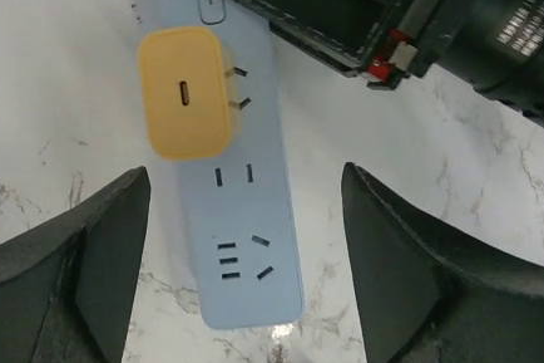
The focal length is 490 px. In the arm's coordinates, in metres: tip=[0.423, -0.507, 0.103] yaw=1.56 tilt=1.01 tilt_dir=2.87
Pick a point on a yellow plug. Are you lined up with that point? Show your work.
Yellow plug: pixel (184, 60)
Where the gripper would land, going straight down: (193, 175)
Offset right in the picture ≈ -0.015 m
Offset up in the picture ≈ 0.038 m
Picture right, in the arm's axes = (cos(yaw), sin(yaw)) = (cos(1.56), sin(1.56)) = (0.011, 1.000)
Picture up, in the arm's axes = (-sin(yaw), cos(yaw)) = (-1.000, 0.011)
Move = offset right × picture right + offset up × picture up = -0.015 × (0.011, 1.000) + 0.038 × (-1.000, 0.011) = (-0.038, -0.015) m
Goal = tip + move = (0.423, -0.507) + (-0.038, -0.015) = (0.385, -0.522) m
Length of the move = √((-0.038)² + (-0.015)²) = 0.041 m
Lined up (within 0.02 m)? 0.041 ≥ 0.02, so no
